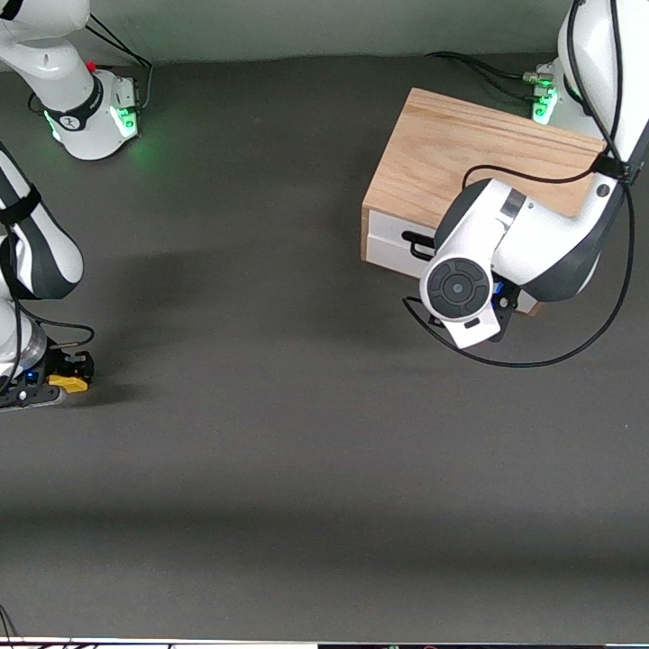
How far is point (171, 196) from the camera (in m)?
1.23
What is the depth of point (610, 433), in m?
1.02
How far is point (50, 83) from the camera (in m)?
1.07
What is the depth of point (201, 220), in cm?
120.6
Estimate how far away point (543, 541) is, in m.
0.96
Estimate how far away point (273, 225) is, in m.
1.19
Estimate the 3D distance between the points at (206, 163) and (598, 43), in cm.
85.0
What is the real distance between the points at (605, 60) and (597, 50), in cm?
1.3
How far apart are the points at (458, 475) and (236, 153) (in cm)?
78.6
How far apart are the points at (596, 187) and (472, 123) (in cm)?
40.9
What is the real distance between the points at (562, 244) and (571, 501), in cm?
53.0
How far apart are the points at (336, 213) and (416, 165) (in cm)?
25.2
